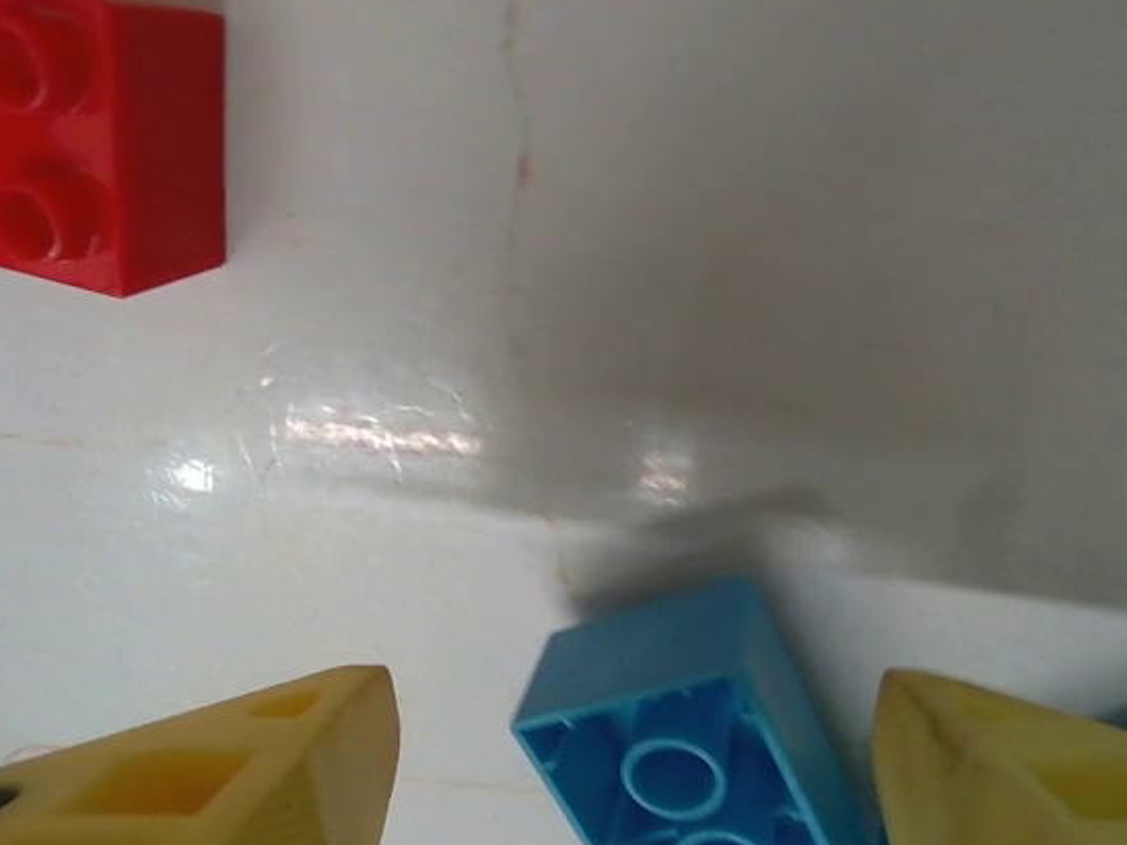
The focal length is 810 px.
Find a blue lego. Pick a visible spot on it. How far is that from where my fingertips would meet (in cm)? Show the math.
Where the fingertips would meet: at (640, 707), depth ≈ 9.4 cm
Blue lego: at (666, 726), depth ≈ 10.1 cm
Ahead = object depth - fingertip depth = 10.1 - 9.4 = 0.7 cm
Right of the fingertips ≈ 0.3 cm
Down from the fingertips ≈ 0.5 cm
Total distance = sqrt(ahead^2 + right^2 + down^2) = sqrt(0.7^2 + 0.3^2 + 0.5^2) = 0.9 cm
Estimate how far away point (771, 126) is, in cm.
9.2
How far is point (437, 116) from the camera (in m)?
0.10
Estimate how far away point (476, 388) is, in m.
0.11
